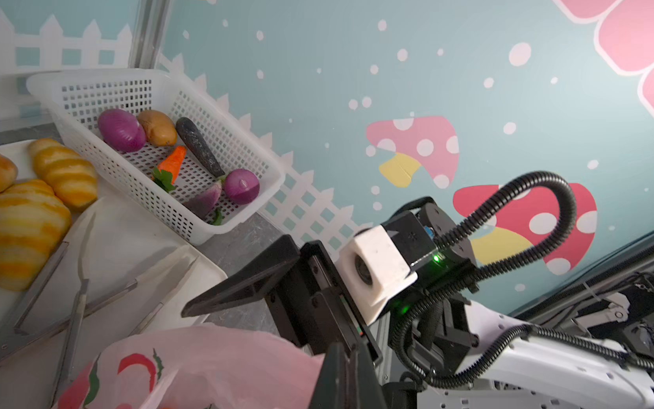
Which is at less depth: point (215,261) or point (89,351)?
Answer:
point (89,351)
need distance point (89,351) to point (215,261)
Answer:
20.1 cm
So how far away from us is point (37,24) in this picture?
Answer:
44.5 cm
